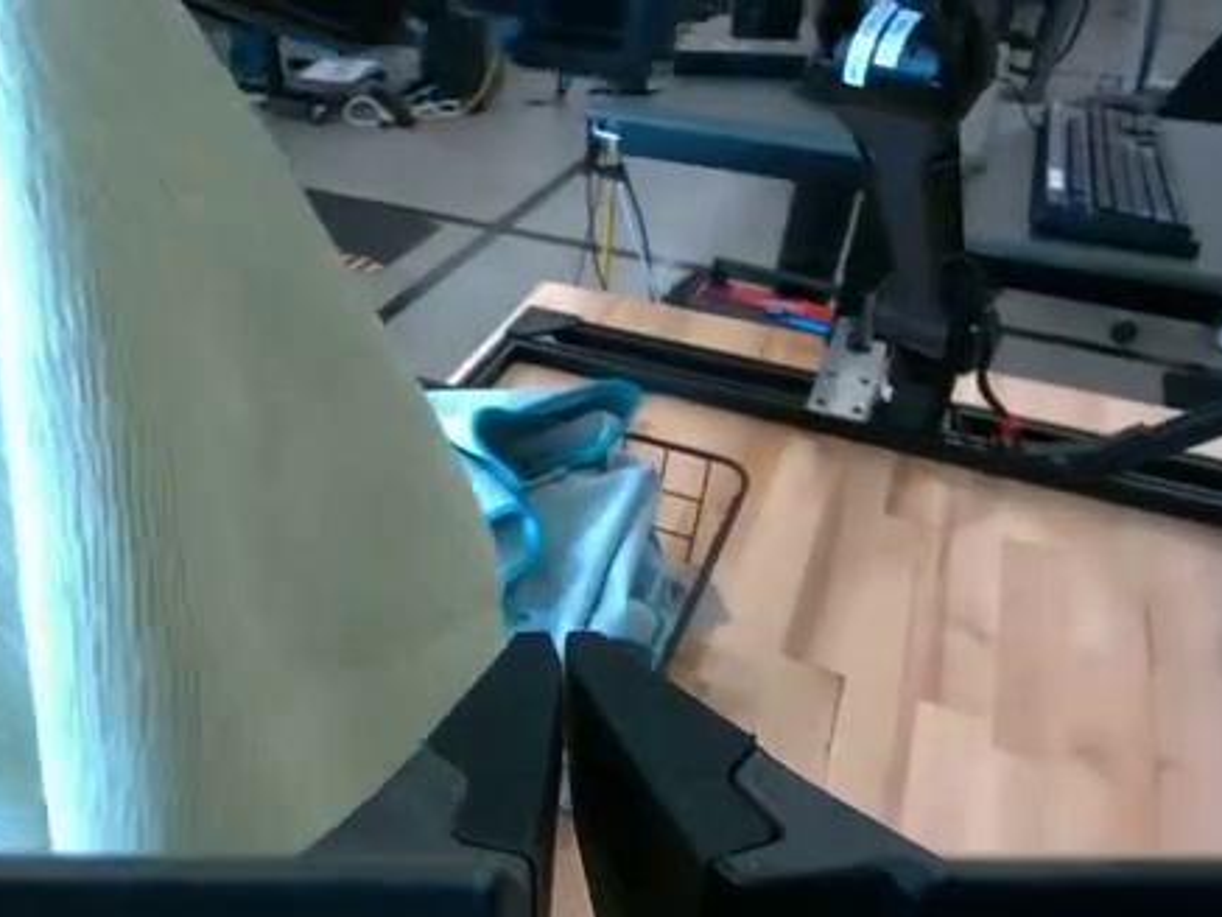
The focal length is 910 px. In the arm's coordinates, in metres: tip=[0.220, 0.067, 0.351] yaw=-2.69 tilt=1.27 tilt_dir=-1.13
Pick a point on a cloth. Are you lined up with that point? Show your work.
Cloth: at (563, 490)
Going straight down, the gripper lands: below the picture
Gap right in the picture ≈ 0.041 m
Gap up in the picture ≈ 0.355 m
Picture right, in the arm's axes = (cos(yaw), sin(yaw)) = (cos(-2.69), sin(-2.69)) = (-0.900, -0.436)
Picture up, in the arm's axes = (-sin(yaw), cos(yaw)) = (0.436, -0.900)
Move = gap right · picture right + gap up · picture up = 0.041 · (-0.900, -0.436) + 0.355 · (0.436, -0.900) = (0.118, -0.337) m
Goal = tip + move = (0.220, 0.067) + (0.118, -0.337) = (0.338, -0.270) m
Distance to move = √(0.118² + (-0.337)²) = 0.357 m
Lined up (within 0.02 m)? 0.357 ≥ 0.02, so no
